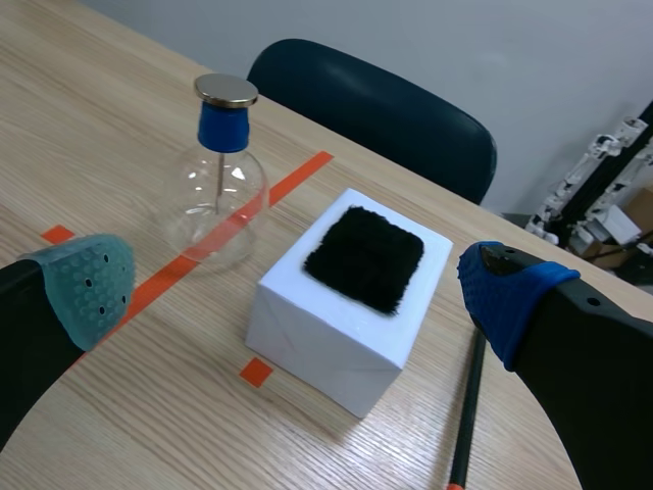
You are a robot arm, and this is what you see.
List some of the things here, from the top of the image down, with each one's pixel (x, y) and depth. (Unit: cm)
1. dark blue chair: [373, 107]; 63.5 cm
2. clear glass bottle: [214, 203]; 32.2 cm
3. black fur patch: [364, 257]; 30.6 cm
4. white box: [351, 352]; 26.3 cm
5. black rod: [461, 457]; 27.7 cm

